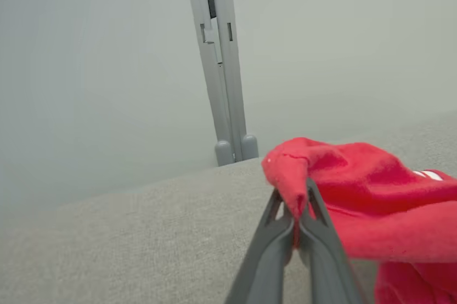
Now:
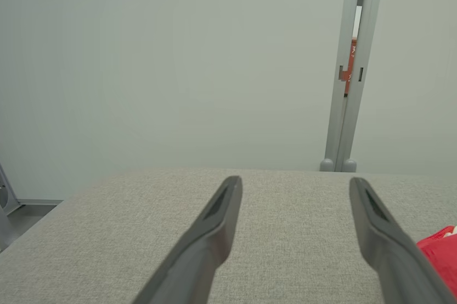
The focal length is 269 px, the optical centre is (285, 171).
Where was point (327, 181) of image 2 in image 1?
[206, 188]
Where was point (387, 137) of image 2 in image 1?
[281, 101]
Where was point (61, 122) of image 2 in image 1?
out of view
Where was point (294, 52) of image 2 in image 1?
[133, 15]
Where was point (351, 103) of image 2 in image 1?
[229, 70]
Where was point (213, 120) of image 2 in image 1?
[50, 129]
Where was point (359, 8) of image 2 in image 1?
out of view
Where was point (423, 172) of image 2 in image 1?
[326, 128]
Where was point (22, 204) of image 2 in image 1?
out of view
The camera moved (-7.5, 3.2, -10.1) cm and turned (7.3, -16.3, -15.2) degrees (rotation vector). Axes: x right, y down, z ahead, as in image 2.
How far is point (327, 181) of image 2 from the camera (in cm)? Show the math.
Same point in image 1: (206, 188)
Lens distortion: small
With the camera's turn undone = (206, 188) rotated by (-7.3, 16.3, 15.2) degrees = (277, 210)
Parallax in x = 277 - 327 = -50 px
Pixels from centre = 277 - 285 = -8 px
Depth = (focal length * move right - pixels from centre * move ahead) / parallax = (269 * (-7.5) - (-8) * (-10.1)) / (-50) = (-2017.5 - 80.8) / (-50) = -2098.3 / (-50) = 42.0 cm
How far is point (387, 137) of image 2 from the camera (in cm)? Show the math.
Same point in image 1: (281, 101)
Lens distortion: small
With the camera's turn undone = (281, 101) rotated by (-7.3, 16.3, 15.2) degrees = (372, 146)
Parallax in x = 372 - 387 = -15 px
Pixels from centre = 372 - 285 = 87 px
Depth = (focal length * move right - pixels from centre * move ahead) / parallax = (269 * (-7.5) - 87 * (-10.1)) / (-15) = (-2017.5 - (-878.7)) / (-15) = -1138.8 / (-15) = 75.9 cm
